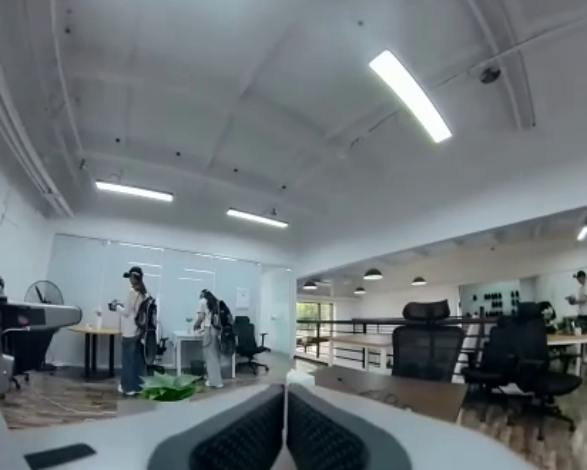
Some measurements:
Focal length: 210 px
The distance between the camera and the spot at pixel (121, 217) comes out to 3.6m.
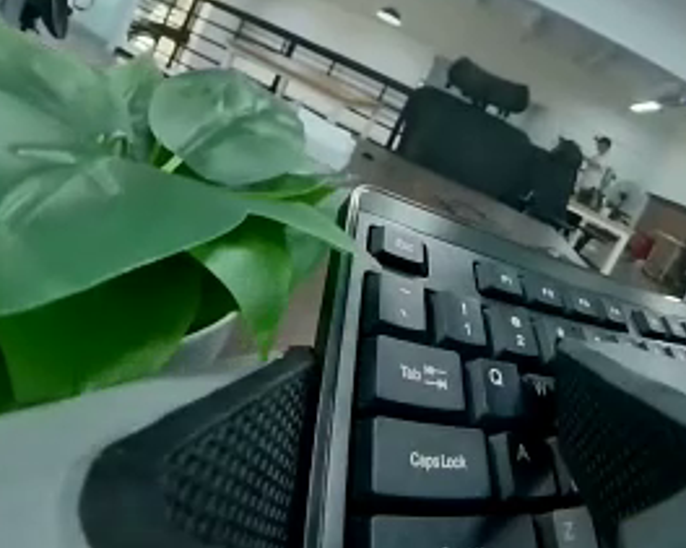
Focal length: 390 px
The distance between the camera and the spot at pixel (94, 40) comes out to 3.5m.
